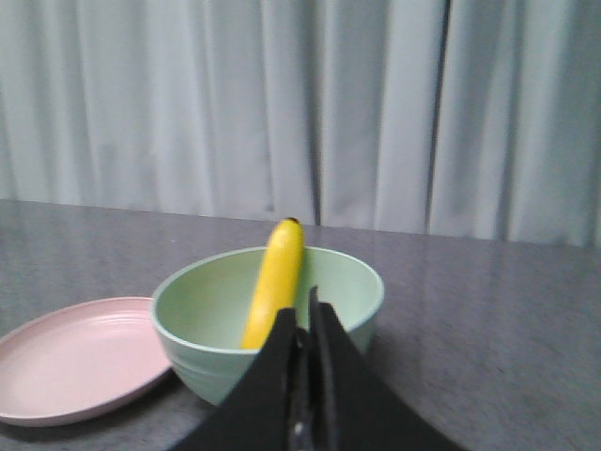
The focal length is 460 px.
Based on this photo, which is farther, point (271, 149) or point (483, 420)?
point (271, 149)

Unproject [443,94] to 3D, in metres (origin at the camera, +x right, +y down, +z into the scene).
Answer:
(0.223, -0.184, 0.710)

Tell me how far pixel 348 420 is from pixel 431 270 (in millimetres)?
613

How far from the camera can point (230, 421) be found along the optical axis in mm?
68

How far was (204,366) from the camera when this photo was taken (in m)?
0.32

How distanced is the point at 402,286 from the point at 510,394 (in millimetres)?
218

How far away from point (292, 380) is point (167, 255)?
0.71m

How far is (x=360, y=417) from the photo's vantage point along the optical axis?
0.07 m

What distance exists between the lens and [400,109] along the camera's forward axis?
738mm

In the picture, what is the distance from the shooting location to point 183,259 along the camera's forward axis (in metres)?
0.73

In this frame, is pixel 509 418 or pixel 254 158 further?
pixel 254 158

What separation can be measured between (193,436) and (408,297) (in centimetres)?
54.4

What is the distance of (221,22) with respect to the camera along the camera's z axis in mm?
794

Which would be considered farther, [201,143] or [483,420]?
[201,143]

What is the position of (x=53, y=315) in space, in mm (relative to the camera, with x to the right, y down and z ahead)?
(-275, 113, 524)

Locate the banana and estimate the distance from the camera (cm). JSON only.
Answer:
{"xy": [273, 281], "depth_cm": 44.3}

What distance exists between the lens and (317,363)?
90 millimetres

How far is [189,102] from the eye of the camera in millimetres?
881
